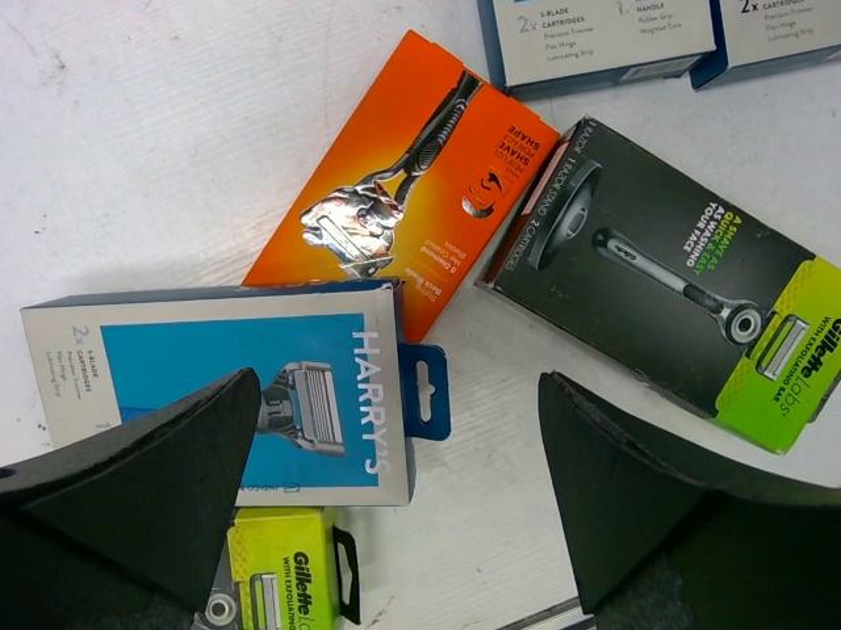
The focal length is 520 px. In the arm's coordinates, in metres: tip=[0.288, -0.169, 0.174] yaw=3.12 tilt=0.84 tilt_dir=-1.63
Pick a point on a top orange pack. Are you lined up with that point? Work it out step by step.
Top orange pack: at (436, 154)
Going straight down, the gripper lands at: (401, 347)
Offset right in the picture ≈ 0.018 m
Offset up in the picture ≈ 0.100 m
Picture right, in the arm's axes = (cos(yaw), sin(yaw)) = (cos(3.12), sin(3.12)) = (-1.000, 0.022)
Picture up, in the arm's axes = (-sin(yaw), cos(yaw)) = (-0.022, -1.000)
Move = offset right * picture right + offset up * picture up = 0.018 * (-1.000, 0.022) + 0.100 * (-0.022, -1.000) = (-0.020, -0.100) m
Goal = tip + move = (0.288, -0.169) + (-0.020, -0.100) = (0.268, -0.269) m
Length of the move = sqrt((-0.020)^2 + (-0.100)^2) = 0.102 m
Lined up (within 0.02 m)? 0.102 >= 0.02, so no
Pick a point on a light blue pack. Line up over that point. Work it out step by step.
Light blue pack: at (114, 355)
Going straight down, the gripper lands at: (401, 347)
Offset right in the picture ≈ -0.143 m
Offset up in the picture ≈ -0.007 m
Picture right, in the arm's axes = (cos(yaw), sin(yaw)) = (cos(3.12), sin(3.12)) = (-1.000, 0.022)
Picture up, in the arm's axes = (-sin(yaw), cos(yaw)) = (-0.022, -1.000)
Move = offset right * picture right + offset up * picture up = -0.143 * (-1.000, 0.022) + (-0.007) * (-0.022, -1.000) = (0.143, 0.004) m
Goal = tip + move = (0.288, -0.169) + (0.143, 0.004) = (0.431, -0.165) m
Length of the move = sqrt(0.143^2 + 0.004^2) = 0.143 m
Lined up to begin with (within 0.02 m)? 0.143 >= 0.02, so no
